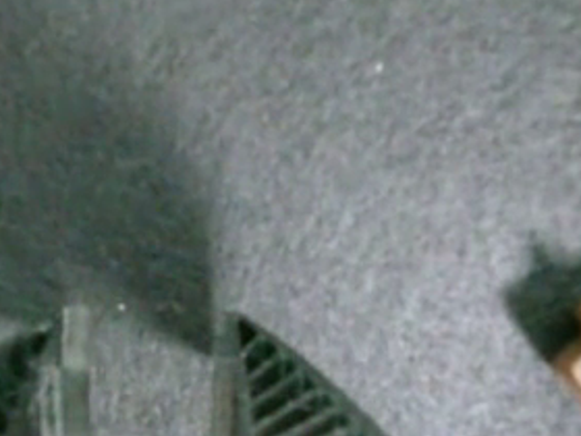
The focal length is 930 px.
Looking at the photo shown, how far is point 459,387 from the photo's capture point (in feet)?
0.44

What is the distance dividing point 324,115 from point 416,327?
3.2cm

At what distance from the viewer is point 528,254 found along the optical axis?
13.1cm

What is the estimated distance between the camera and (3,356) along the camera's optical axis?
11.2 centimetres

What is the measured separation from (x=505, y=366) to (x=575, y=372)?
1.4cm

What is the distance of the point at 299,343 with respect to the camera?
13.1 centimetres

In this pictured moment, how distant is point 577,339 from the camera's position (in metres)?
0.13

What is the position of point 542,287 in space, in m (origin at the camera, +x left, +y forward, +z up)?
(-0.033, 0.132, -0.009)

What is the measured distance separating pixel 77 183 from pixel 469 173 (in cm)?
5.2

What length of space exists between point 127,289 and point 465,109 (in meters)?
0.05

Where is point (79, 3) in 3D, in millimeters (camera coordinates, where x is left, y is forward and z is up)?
(27, 117, 27)

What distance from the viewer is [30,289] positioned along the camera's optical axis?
12.5 cm

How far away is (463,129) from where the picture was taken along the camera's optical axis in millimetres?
126

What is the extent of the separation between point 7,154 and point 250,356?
41 mm

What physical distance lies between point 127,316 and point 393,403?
1.54 inches

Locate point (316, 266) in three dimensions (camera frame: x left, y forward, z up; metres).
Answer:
(-0.003, 0.129, -0.007)

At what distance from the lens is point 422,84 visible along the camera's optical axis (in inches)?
4.90

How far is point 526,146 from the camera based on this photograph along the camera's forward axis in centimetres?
12.8
